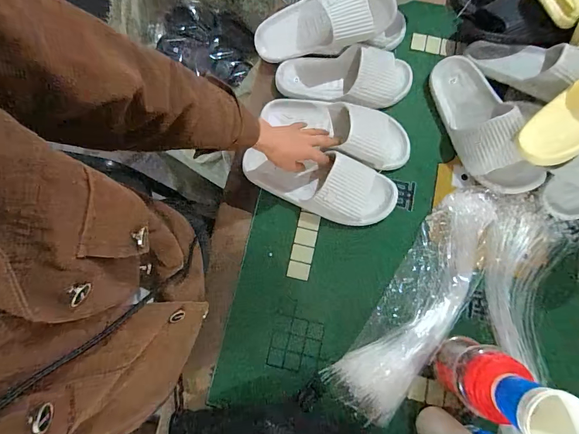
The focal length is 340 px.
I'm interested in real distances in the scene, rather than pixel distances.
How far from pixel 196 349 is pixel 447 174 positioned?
57.5cm

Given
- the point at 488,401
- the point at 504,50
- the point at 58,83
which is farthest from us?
the point at 504,50

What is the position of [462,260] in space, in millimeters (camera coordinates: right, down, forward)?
(307, 75, 620)

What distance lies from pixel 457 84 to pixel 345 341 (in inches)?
21.40

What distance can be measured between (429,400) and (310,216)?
0.372 meters

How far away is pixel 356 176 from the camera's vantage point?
61.7cm

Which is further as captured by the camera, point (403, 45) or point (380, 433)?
point (403, 45)

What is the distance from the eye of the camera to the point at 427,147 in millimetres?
687

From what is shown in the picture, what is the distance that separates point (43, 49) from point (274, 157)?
343 mm

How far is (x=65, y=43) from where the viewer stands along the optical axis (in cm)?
21.8

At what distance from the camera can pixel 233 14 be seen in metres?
0.994

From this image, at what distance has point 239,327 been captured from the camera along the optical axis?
630 mm

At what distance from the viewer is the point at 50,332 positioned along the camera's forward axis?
0.222m

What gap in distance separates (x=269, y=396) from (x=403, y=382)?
0.227 m

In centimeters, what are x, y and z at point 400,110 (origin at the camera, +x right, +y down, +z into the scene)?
(23.6, -22.9, 71.5)

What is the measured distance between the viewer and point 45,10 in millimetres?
207

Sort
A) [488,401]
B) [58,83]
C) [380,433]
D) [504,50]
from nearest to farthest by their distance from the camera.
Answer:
[58,83]
[488,401]
[380,433]
[504,50]

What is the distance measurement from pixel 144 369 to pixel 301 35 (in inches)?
23.84

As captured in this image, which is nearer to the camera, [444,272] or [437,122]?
[444,272]

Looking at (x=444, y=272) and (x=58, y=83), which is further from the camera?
(x=444, y=272)

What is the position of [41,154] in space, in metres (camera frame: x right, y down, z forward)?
(-0.141, -0.036, 0.185)

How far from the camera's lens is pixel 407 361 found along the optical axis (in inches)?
23.29

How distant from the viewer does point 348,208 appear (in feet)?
2.010
